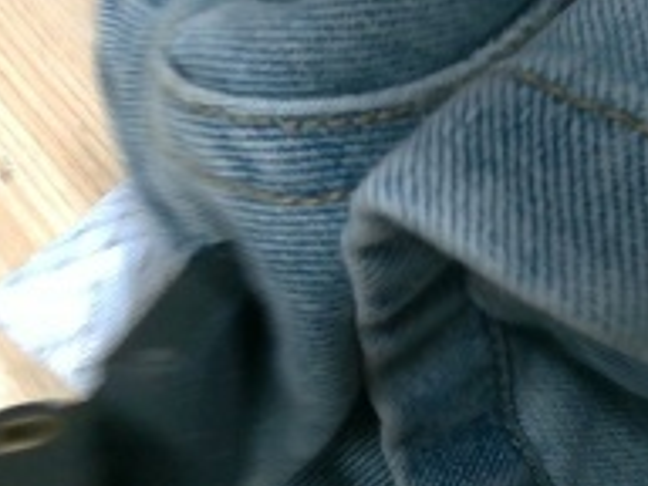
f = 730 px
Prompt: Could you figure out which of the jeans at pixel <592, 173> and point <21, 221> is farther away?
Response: Point <21, 221>.

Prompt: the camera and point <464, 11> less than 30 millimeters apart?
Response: No.

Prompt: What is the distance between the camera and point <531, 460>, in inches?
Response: Roughly 3.5 inches.

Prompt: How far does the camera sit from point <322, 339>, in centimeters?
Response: Roughly 8.4 centimeters.

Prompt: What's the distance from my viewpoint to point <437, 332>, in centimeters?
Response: Roughly 8.4 centimeters.

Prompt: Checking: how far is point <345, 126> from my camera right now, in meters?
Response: Roughly 0.080 meters.

